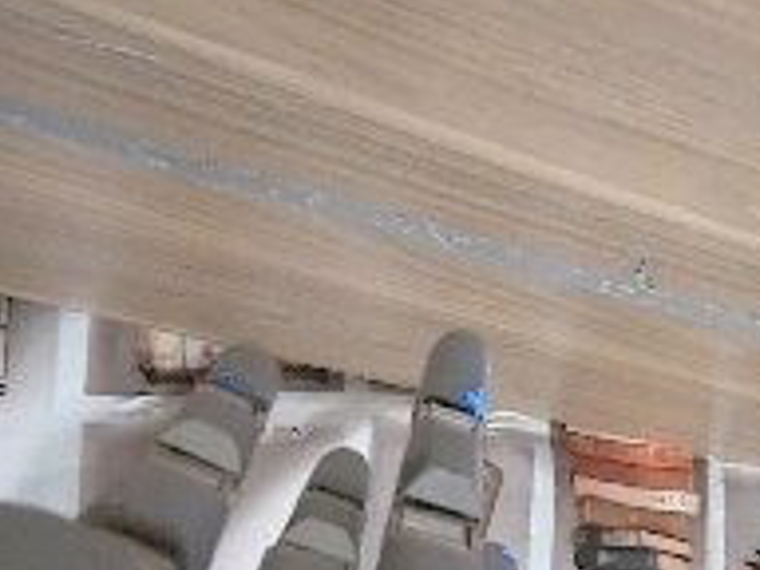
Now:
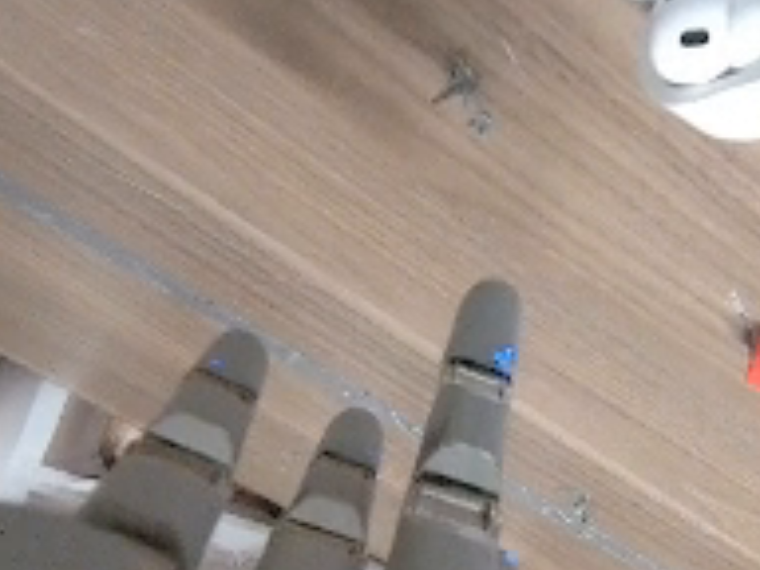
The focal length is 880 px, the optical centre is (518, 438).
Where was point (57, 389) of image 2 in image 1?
[77, 315]
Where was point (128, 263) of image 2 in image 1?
[117, 145]
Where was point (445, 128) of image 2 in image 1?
out of view
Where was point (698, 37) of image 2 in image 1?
out of view
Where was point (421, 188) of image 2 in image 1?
out of view
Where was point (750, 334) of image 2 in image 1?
out of view
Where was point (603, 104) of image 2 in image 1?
out of view
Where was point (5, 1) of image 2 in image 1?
out of view
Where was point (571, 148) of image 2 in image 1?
out of view
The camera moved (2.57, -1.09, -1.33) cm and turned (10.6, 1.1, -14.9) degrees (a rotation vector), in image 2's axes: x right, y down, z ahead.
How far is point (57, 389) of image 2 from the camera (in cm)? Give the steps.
Match in image 1: (77, 315)
Lens distortion: small, but non-square pixels can throw off triangulation
Depth ≈ 60.4 cm
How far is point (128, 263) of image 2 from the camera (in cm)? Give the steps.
Match in image 1: (117, 145)
Lens distortion: small, but non-square pixels can throw off triangulation
Depth ≈ 37.7 cm
